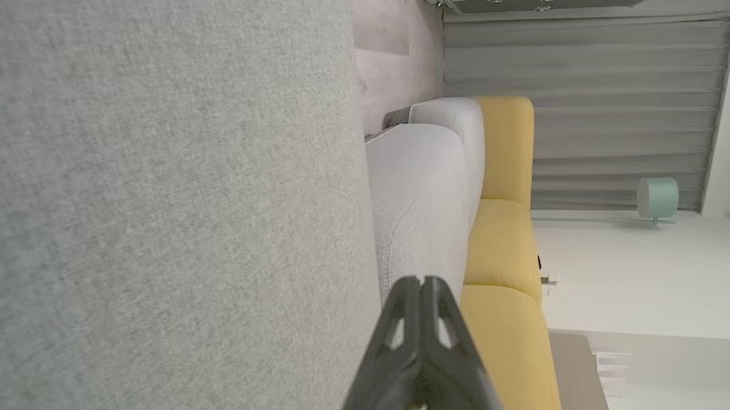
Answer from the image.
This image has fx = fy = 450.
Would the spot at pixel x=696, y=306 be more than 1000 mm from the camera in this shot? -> yep
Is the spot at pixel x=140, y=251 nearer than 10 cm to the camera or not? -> nope
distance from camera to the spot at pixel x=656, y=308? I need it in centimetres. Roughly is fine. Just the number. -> 200
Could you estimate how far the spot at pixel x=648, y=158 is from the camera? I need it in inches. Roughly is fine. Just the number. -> 131
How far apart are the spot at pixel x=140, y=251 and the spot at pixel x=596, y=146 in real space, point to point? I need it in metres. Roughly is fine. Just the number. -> 3.79
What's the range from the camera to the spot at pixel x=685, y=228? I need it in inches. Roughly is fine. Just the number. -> 118
